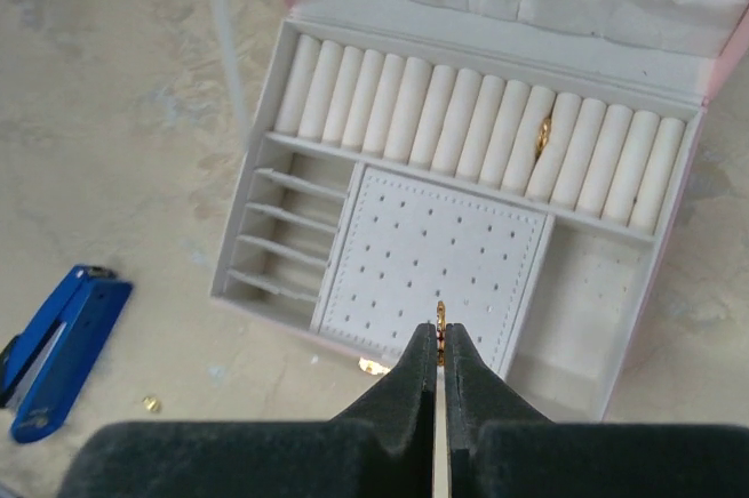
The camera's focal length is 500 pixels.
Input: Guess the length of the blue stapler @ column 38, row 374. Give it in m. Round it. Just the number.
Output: 0.14
